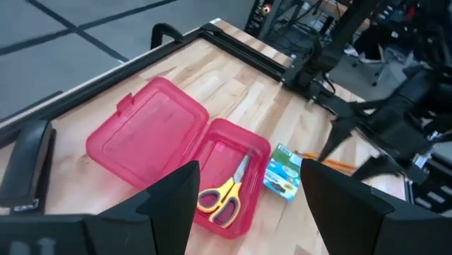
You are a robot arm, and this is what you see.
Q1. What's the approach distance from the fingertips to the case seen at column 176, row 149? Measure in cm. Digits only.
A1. 29.5

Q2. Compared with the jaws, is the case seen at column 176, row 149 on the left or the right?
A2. left

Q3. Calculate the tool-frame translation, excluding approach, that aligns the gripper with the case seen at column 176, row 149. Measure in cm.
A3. 10.7 to the left, 12.5 down

